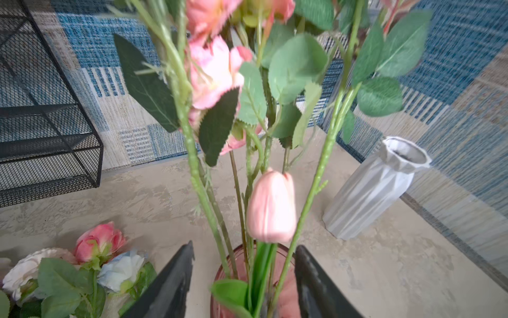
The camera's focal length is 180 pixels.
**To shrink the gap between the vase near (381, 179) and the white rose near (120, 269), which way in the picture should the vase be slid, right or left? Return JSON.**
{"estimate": "left"}

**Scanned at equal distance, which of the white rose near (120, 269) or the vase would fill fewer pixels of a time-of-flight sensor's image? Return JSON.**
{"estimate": "the white rose"}

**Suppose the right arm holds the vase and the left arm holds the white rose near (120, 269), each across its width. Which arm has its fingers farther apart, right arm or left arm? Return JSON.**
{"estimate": "right arm"}

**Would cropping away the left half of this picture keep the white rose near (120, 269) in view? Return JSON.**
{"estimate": "no"}

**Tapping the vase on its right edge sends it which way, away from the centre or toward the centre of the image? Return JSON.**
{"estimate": "toward the centre"}

